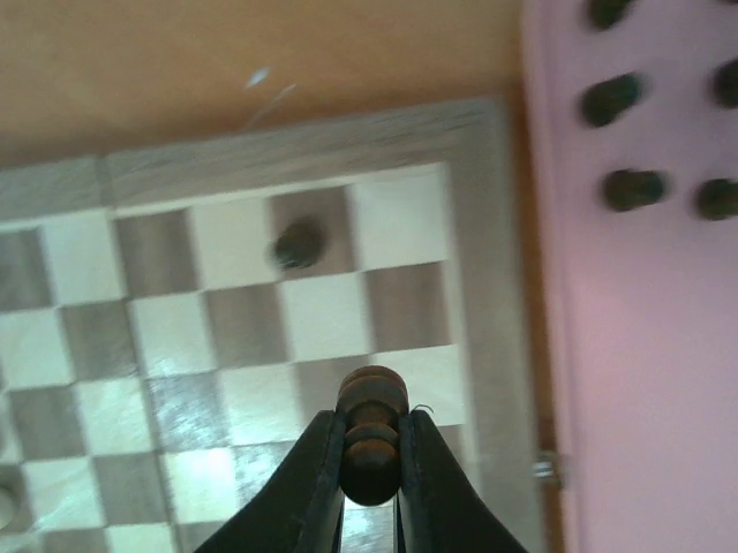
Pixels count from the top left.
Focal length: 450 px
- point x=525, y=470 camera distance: 16.8 cm.
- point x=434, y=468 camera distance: 6.7 cm.
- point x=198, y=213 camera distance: 16.3 cm.
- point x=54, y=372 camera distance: 17.5 cm.
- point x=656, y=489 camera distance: 18.7 cm.
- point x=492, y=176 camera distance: 15.4 cm.
